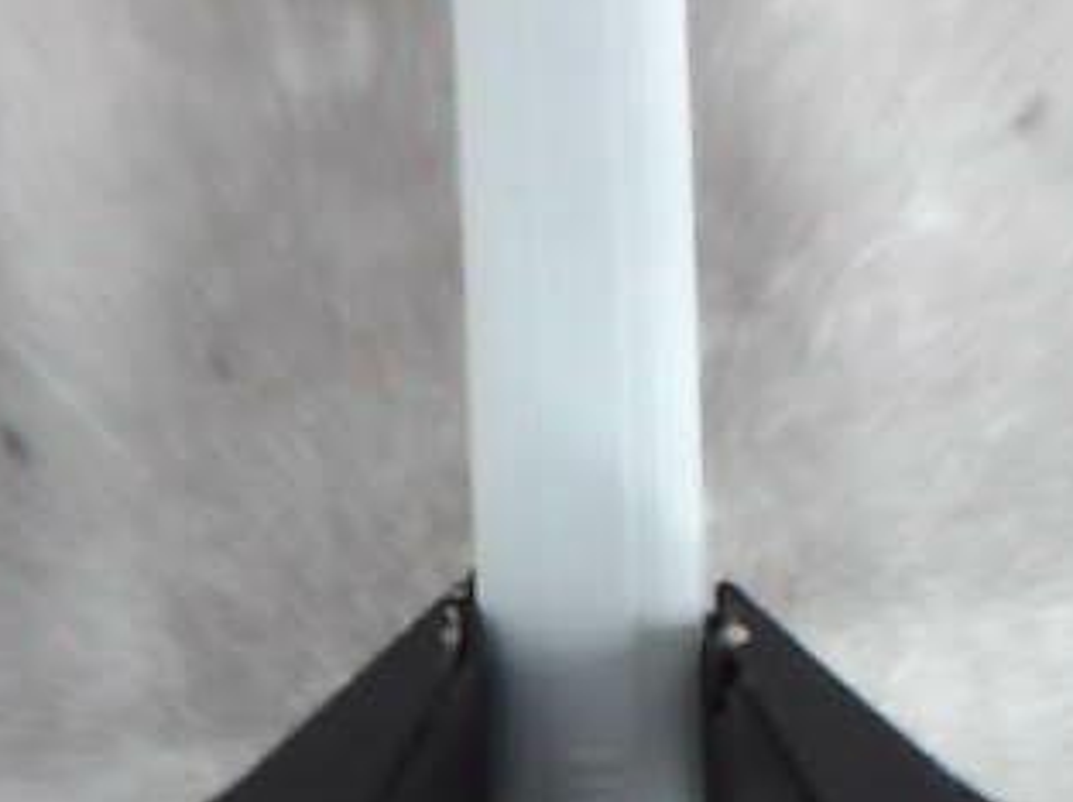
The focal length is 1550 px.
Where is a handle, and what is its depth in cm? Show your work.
Pixel: (577, 258)
Edges: (465, 326), (698, 317)
Apparent span = √((698 − 465)² + (326 − 317)²) = 233 px
Physical span ≈ 1.8 cm
Distance = focal length × physical span / apparent span = 1550 × 1.8 / 233 = 12.0 cm
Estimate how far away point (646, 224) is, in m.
0.117
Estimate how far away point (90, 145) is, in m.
0.212
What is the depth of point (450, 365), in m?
0.211
